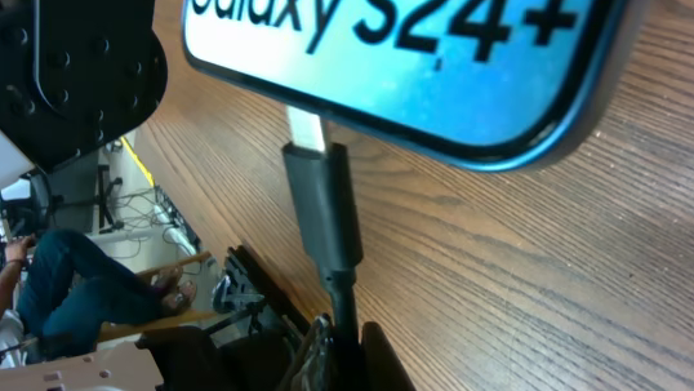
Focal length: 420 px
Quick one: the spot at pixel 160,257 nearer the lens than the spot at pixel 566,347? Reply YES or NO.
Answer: NO
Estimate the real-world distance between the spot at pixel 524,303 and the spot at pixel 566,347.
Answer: 1.4 inches
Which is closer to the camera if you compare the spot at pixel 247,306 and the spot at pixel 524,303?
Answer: The spot at pixel 524,303
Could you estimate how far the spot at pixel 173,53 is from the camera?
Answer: 25.2 inches
